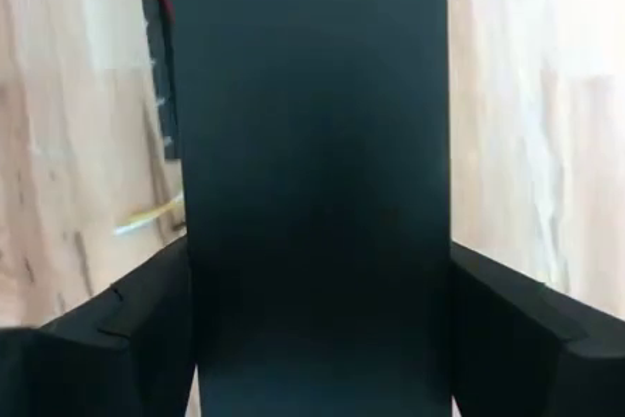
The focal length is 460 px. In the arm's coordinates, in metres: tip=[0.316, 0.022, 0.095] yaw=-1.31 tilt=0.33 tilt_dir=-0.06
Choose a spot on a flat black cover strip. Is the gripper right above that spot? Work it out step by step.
Flat black cover strip: at (306, 122)
Going straight down, the gripper lands at: (312, 244)
Error right in the picture ≈ -0.007 m
Error up in the picture ≈ 0.028 m
Picture right, in the arm's axes = (cos(yaw), sin(yaw)) = (cos(-1.31), sin(-1.31)) = (0.258, -0.966)
Picture up, in the arm's axes = (-sin(yaw), cos(yaw)) = (0.966, 0.258)
Move = error right × picture right + error up × picture up = -0.007 × (0.258, -0.966) + 0.028 × (0.966, 0.258) = (0.025, 0.014) m
Target = tip + move = (0.316, 0.022) + (0.025, 0.014) = (0.341, 0.036) m
Distance to move = √(0.025² + 0.014²) = 0.029 m
Lined up (within 0.02 m)? 0.029 ≥ 0.02, so no
